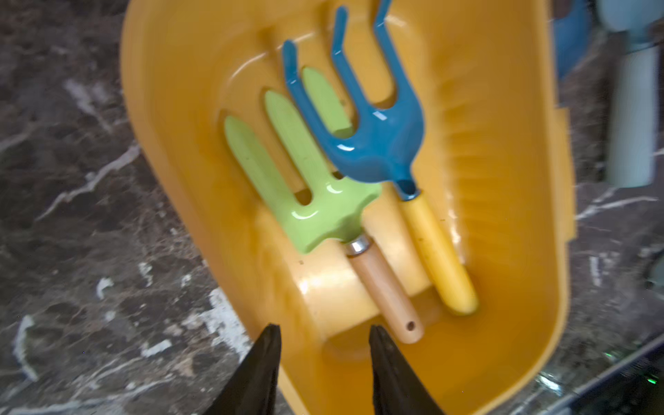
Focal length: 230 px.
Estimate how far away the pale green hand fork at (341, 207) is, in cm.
14.6
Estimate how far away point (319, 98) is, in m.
0.140
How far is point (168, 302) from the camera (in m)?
0.151
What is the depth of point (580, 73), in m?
0.189
